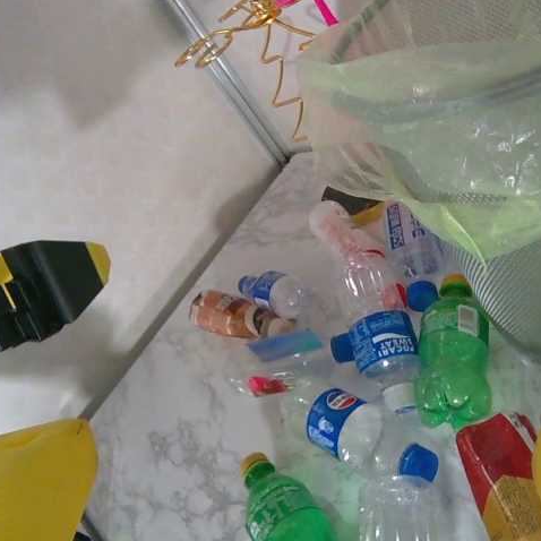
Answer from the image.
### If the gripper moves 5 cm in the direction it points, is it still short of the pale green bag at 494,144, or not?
yes

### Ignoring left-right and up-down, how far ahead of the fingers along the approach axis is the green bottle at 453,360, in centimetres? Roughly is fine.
24 cm

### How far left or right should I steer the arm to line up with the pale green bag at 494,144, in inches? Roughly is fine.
right by 3 in

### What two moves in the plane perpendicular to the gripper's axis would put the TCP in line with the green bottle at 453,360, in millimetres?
right by 113 mm, then down by 147 mm

